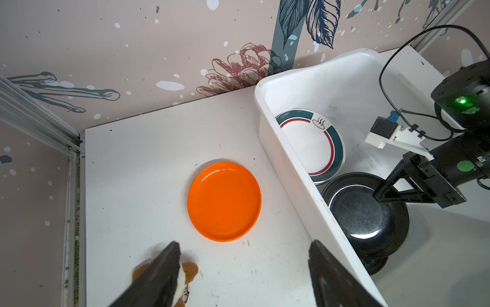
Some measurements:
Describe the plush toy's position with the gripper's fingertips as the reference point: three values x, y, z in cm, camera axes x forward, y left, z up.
(20.1, 9.2, -14.1)
